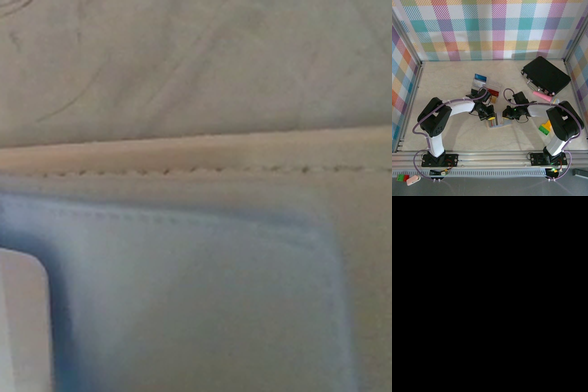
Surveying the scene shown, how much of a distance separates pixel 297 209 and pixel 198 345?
2.1cm

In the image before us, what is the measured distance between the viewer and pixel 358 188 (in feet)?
0.227

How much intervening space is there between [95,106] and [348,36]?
30mm

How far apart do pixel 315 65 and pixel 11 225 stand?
0.046 m

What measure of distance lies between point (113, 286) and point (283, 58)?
0.113 feet

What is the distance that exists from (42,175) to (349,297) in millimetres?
39

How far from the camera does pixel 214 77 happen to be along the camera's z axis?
0.245ft

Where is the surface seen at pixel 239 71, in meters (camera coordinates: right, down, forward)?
(0.004, -0.012, 0.073)

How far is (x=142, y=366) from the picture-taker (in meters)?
0.088

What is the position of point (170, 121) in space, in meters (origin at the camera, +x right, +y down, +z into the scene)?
(-0.003, -0.008, 0.079)

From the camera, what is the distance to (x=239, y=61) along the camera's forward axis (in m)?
0.073

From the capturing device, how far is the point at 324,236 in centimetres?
7.2

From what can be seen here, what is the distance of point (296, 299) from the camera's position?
7.6 centimetres

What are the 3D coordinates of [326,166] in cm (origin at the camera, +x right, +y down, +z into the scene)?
(1.2, -0.3, 7.1)

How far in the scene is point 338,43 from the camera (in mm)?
68

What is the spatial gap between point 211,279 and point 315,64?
26 mm

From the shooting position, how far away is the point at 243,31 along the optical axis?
7.2 centimetres

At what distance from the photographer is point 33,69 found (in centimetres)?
8.7
